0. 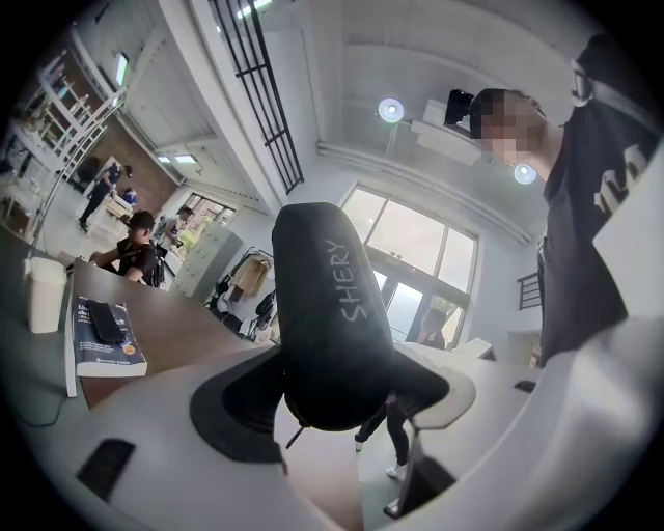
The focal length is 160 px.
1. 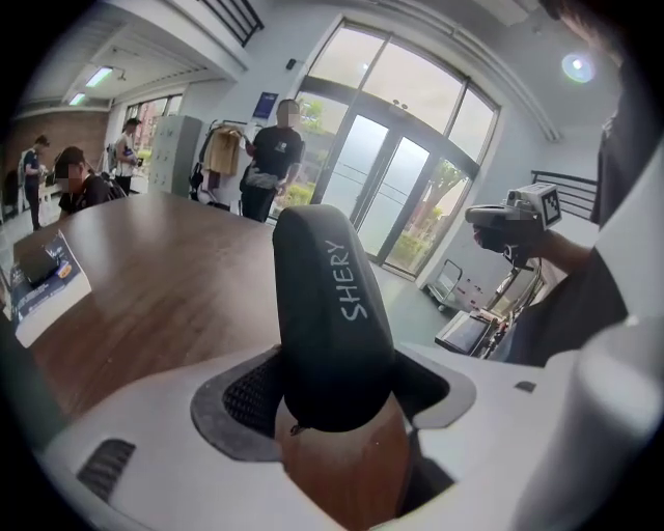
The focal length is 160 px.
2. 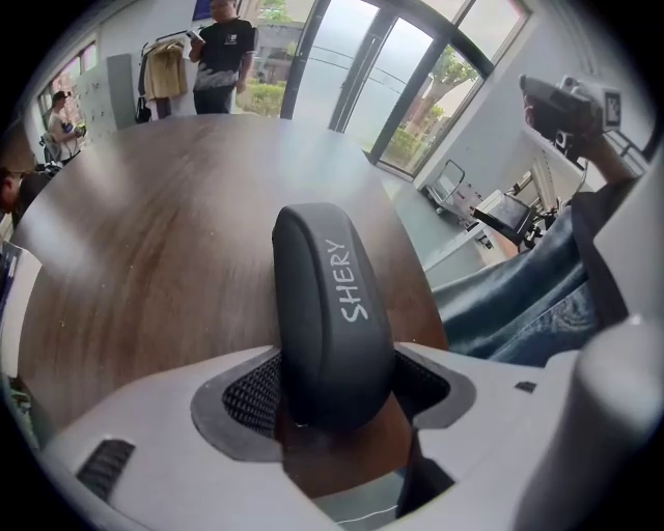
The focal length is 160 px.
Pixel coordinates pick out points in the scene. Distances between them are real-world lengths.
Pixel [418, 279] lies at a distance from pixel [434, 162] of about 3.15 m.
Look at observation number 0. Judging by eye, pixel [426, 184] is 3.13 m from the camera.
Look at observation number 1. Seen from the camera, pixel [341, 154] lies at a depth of 2.30 m.
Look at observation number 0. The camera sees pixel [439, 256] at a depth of 3.18 m.
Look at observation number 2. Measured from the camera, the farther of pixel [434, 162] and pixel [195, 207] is pixel [434, 162].
